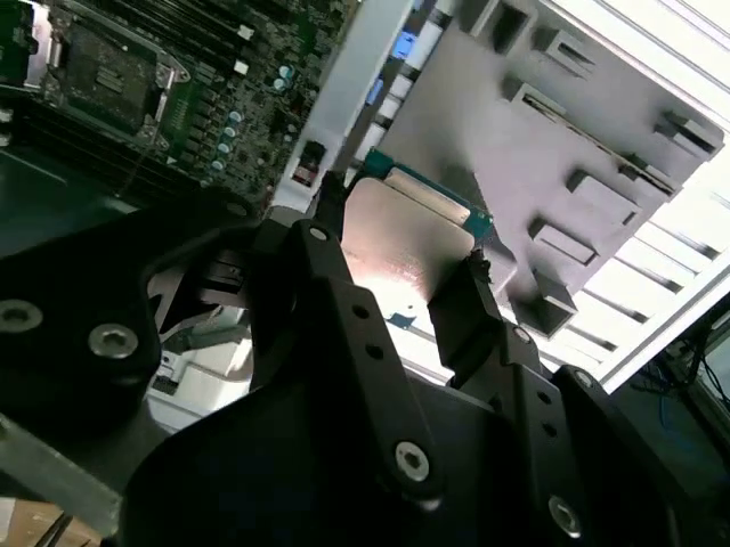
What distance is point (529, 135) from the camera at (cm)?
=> 33.7
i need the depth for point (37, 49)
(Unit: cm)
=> 30.5
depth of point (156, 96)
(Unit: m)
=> 0.326
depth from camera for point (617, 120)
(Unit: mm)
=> 327
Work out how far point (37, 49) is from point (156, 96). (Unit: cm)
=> 7.9
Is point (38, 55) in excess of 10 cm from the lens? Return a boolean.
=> True
